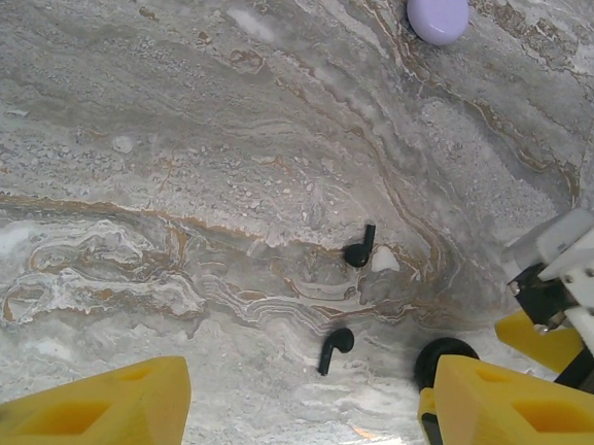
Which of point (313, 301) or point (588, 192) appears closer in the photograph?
point (313, 301)

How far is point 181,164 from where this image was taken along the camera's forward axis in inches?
9.43

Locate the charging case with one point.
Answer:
(443, 352)

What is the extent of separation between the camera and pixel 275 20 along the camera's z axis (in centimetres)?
27.0

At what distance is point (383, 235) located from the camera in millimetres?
279

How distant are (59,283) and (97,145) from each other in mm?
78

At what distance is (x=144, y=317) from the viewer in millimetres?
223

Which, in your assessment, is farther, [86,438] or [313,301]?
[313,301]

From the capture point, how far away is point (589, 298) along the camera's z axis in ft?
0.559

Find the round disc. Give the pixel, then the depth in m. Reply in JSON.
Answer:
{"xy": [438, 10], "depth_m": 0.292}

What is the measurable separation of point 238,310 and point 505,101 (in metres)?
0.273

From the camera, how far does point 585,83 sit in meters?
0.365

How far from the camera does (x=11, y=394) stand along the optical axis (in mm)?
199

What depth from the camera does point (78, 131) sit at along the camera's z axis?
0.223 metres

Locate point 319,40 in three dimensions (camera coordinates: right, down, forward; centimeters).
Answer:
(1.6, -12.6, 28.0)

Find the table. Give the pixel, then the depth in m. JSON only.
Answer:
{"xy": [177, 133], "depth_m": 0.241}

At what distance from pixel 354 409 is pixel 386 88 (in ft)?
0.730

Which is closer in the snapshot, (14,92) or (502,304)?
(14,92)

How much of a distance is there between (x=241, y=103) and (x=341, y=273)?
4.98 inches

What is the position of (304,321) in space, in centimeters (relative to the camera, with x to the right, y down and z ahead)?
(0.5, 6.2, 25.3)
